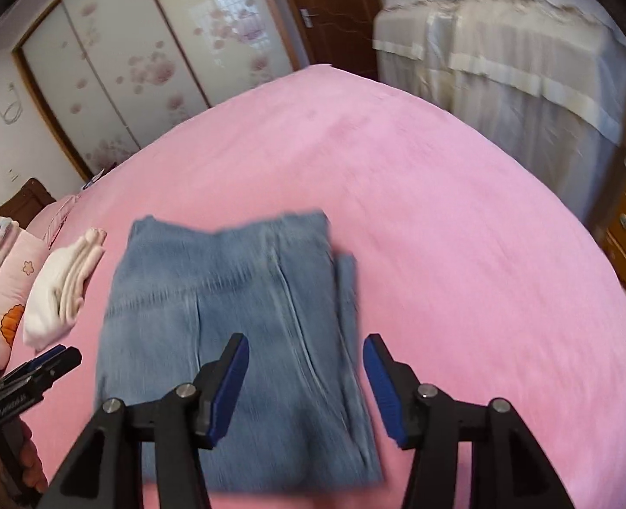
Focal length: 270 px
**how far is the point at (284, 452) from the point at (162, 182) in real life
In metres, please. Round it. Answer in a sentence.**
The Euclidean distance from the point at (162, 182) to the point at (284, 452) measures 0.72m.

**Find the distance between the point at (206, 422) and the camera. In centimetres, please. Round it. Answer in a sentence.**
The point at (206, 422) has a depth from the camera of 6cm.

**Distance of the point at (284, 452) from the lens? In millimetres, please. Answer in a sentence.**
The range from the camera to the point at (284, 452) is 141mm.

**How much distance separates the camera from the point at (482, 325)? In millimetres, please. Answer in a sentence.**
The camera is separated from the point at (482, 325) by 177mm.

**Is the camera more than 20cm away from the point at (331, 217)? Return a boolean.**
true

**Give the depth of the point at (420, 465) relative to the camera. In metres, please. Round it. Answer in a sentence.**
The camera sees the point at (420, 465) at a depth of 0.04m.

